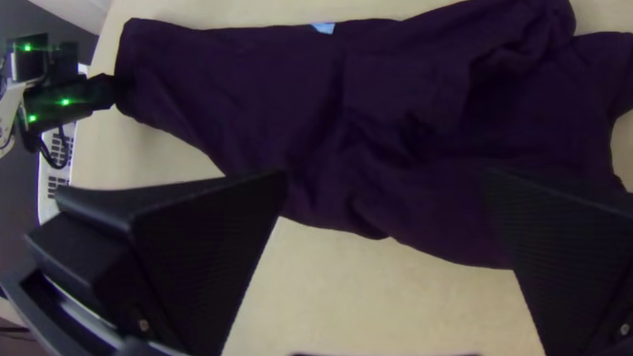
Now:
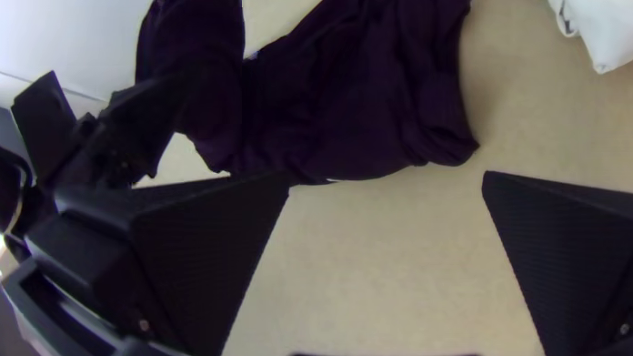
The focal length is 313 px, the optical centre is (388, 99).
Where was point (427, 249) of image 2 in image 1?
[496, 344]
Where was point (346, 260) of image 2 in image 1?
[388, 338]
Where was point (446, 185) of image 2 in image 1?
hidden
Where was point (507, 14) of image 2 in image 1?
out of view
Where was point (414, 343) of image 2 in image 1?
out of view
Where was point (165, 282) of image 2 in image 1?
on the gripper
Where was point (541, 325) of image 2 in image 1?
on the gripper
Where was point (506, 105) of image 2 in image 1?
hidden
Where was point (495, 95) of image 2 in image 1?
hidden
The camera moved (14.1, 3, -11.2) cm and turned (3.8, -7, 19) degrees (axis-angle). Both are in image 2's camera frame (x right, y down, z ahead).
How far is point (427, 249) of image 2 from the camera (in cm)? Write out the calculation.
In image 1: (496, 344)
Lens distortion: too large to triangulate
Depth by eye ≈ 27.6 cm
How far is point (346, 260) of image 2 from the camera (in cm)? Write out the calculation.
In image 1: (388, 338)
Lens distortion: too large to triangulate
Depth by eye ≈ 30.7 cm
